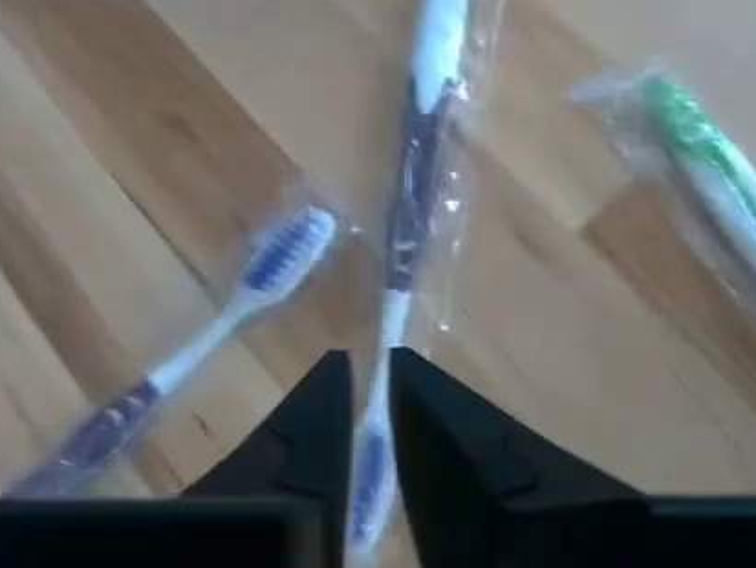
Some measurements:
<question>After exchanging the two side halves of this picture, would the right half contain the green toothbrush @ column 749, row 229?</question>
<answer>no</answer>
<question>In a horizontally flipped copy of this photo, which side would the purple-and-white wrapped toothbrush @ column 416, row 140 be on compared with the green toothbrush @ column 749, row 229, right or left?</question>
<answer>right</answer>
